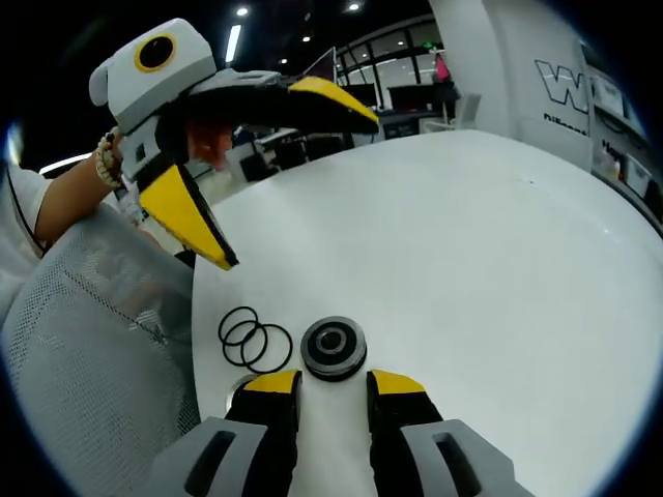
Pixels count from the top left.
Where along the depth axis is the surface at <513, 353>, counting from the camera in centimetres? around 10.4 cm
camera to the surface at <313, 237> distance pls
In centimetres, please. around 25.7 cm
Do you think the surface at <206, 344> or the surface at <478, 403> is closer to the camera? the surface at <478, 403>
the depth at the surface at <384, 257> in centimetres? around 20.5 cm
What depth would a depth sensor at the camera report for the surface at <211, 378> in centimetres? around 14.2 cm
The surface at <313, 237> is how far from the surface at <513, 353> in centimetres? around 23.2 cm
